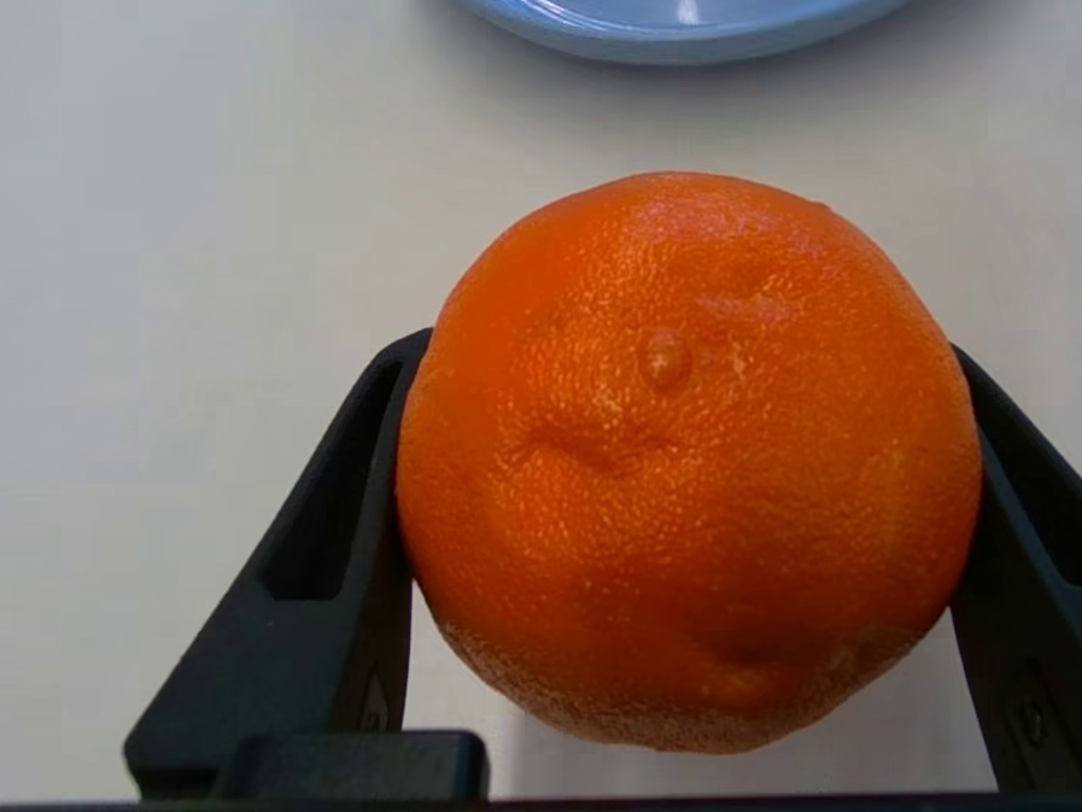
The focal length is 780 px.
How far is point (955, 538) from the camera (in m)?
0.082
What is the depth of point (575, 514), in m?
0.073
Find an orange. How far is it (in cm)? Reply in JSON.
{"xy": [690, 466], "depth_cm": 7.1}
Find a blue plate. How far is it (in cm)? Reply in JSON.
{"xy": [615, 1], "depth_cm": 23.0}
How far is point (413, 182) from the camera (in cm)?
22.0
